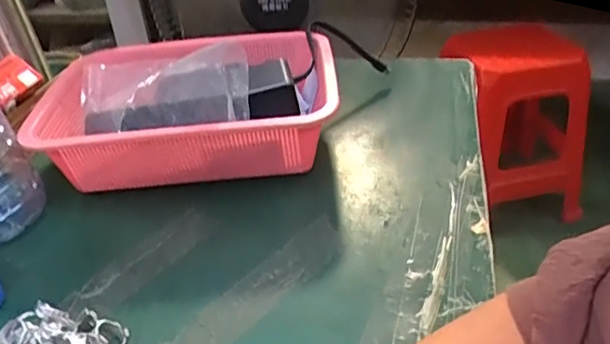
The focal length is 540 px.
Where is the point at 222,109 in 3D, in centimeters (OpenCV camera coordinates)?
(-7.7, -5.9, 50.9)

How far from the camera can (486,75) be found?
3.898 feet

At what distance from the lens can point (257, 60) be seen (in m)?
0.68

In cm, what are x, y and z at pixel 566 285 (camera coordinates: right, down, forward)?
(12.6, 5.5, 26.3)

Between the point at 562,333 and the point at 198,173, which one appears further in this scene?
the point at 198,173

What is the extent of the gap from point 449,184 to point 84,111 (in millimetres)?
383

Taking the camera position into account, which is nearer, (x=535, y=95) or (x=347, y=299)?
(x=347, y=299)

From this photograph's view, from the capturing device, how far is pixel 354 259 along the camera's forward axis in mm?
442

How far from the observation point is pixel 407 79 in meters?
0.67

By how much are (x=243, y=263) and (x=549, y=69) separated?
1.06 metres

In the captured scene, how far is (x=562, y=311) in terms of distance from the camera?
0.26 metres

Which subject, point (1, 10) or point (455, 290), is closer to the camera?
point (455, 290)

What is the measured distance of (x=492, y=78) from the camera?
1.21 m

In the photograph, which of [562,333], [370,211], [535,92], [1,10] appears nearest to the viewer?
[562,333]

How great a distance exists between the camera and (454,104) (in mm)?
607

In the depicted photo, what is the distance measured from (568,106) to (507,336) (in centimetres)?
139.6

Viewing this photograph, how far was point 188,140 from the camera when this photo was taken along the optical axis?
0.49 metres

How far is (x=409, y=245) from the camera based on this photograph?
1.482ft

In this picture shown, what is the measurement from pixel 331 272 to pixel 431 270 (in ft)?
0.26

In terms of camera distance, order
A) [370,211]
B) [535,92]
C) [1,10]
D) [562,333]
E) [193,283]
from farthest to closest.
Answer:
[535,92] → [1,10] → [370,211] → [193,283] → [562,333]

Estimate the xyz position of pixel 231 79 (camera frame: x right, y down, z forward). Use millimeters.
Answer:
(-74, -92, 545)

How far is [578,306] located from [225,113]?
0.35 meters

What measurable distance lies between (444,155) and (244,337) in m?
0.29
